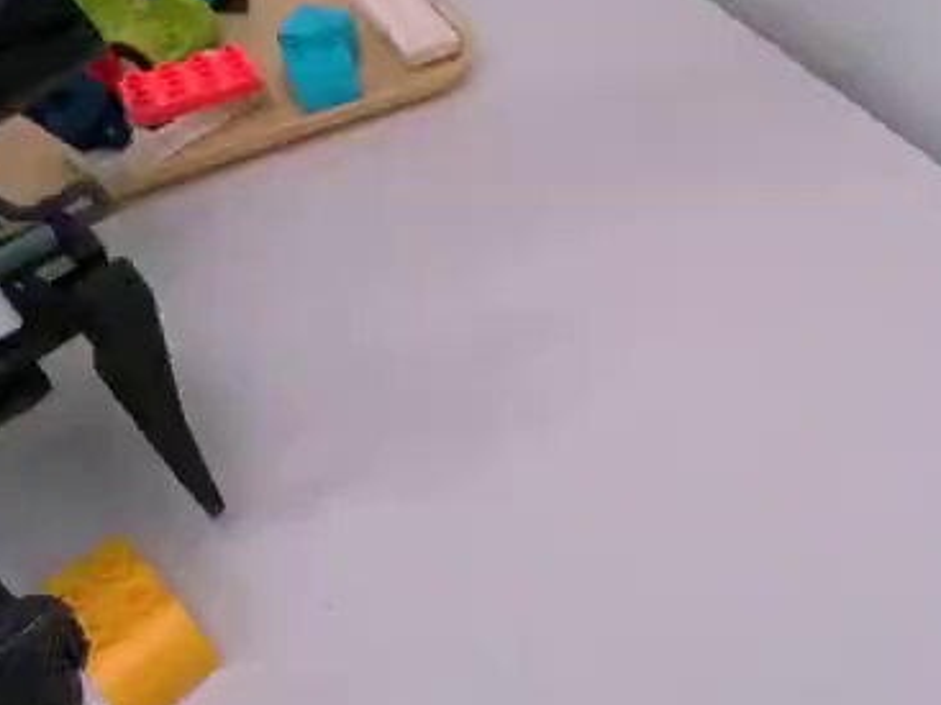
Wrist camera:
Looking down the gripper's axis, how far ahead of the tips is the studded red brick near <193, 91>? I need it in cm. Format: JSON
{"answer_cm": 40.7}
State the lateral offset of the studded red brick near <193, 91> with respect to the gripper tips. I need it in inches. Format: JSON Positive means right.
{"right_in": -7.0}
